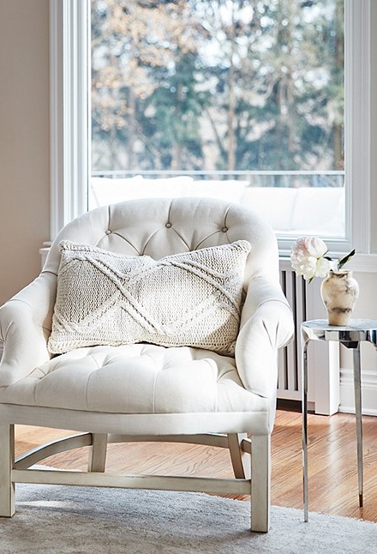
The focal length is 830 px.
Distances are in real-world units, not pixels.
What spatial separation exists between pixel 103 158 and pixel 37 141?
0.35 meters

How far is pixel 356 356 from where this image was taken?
2.51m

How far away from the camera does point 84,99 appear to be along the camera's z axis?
4.26m

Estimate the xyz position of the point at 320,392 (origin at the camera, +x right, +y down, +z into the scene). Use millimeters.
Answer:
(570, 499, 3574)

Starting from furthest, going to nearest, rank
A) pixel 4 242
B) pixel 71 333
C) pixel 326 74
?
pixel 4 242
pixel 326 74
pixel 71 333

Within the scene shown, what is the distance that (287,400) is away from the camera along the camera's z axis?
3818 millimetres

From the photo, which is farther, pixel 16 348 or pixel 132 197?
pixel 132 197

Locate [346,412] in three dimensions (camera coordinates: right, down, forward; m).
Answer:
(0.69, 0.59, 3.61)

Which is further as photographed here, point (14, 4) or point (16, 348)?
point (14, 4)

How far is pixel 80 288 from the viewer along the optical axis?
103 inches

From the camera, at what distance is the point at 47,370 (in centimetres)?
239

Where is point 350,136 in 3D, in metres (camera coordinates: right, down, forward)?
(0.70, -0.61, 3.58)

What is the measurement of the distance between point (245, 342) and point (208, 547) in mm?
552

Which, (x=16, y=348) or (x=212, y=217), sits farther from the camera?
(x=212, y=217)

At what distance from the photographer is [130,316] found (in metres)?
2.56

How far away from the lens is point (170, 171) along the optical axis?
13.9ft

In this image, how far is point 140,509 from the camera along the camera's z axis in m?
2.42

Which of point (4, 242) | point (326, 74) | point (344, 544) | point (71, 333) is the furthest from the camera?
point (4, 242)

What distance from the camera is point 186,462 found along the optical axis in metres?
2.89

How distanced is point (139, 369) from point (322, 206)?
1.87 meters

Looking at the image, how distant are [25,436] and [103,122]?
184 centimetres

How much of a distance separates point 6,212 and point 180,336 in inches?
87.5

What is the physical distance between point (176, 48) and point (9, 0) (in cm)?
95
